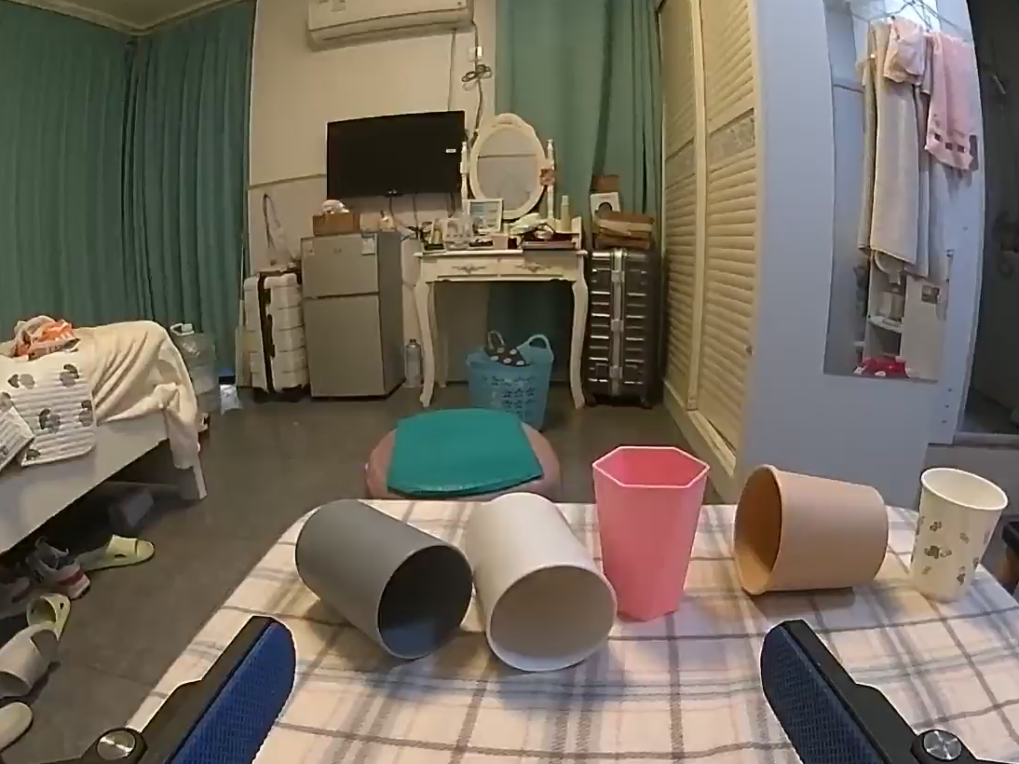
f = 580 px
Roughly how long would you say the grey cup located at (352, 548) is? Roughly is fine. 11 centimetres.
Does the pink cup located at (647, 489) measure less than 3 centimetres from side to side? (yes/no) No.
Find the depth of the grey cup located at (352, 548). Roughly is fine. 31 centimetres.
What length does the pink cup located at (647, 489) have? Roughly is fine. 11 centimetres.
Please tell me whether the green cushion or the pink cup located at (647, 489) is farther from the camera. The green cushion.
